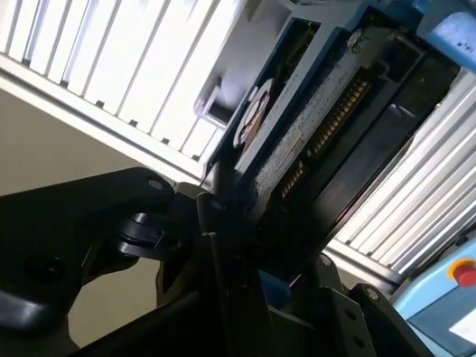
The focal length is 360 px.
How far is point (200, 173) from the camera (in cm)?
43.7
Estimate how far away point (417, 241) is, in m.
0.49
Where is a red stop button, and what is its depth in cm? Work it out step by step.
Location: (466, 273)
Edge pixels: (457, 282), (475, 267)
Apparent size = √((475 − 457)² + (282 − 267)²) = 23 px
Actual size ≈ 2.8 cm
Distance from the camera = focal length × actual size ÷ apparent size = 360 × 2.8 ÷ 23 = 43.8 cm
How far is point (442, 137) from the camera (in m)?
0.41
